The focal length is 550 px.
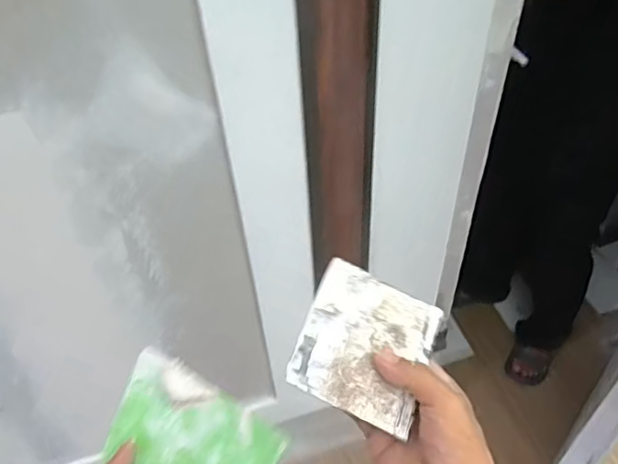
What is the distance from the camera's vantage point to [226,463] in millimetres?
475

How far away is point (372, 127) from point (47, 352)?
24.93 inches

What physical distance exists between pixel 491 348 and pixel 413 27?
4.059 ft

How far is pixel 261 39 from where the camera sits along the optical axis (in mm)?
624

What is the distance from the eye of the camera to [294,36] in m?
0.634

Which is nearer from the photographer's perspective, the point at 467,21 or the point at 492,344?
the point at 467,21

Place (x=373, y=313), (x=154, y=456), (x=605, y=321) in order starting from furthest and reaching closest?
(x=605, y=321) > (x=154, y=456) > (x=373, y=313)

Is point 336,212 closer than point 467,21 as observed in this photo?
No

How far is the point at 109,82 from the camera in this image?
0.602 meters

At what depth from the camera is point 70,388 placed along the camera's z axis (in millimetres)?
950

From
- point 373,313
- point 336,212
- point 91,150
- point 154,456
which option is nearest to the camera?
point 373,313

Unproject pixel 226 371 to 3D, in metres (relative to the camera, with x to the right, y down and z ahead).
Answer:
(-0.153, 0.257, 1.003)

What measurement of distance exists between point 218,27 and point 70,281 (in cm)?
44.5

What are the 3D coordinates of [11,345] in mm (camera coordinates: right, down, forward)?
(-471, 179, 863)

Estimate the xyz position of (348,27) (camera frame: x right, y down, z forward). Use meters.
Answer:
(0.047, -0.242, 0.645)

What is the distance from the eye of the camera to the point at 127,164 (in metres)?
0.685

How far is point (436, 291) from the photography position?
1087mm

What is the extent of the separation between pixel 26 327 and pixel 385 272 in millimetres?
600

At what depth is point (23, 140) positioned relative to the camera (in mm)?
616

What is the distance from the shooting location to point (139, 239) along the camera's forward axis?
78.0cm

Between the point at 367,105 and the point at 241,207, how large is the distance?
0.228 m

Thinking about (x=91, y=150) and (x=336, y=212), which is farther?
(x=336, y=212)

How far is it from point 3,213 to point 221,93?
0.319 metres
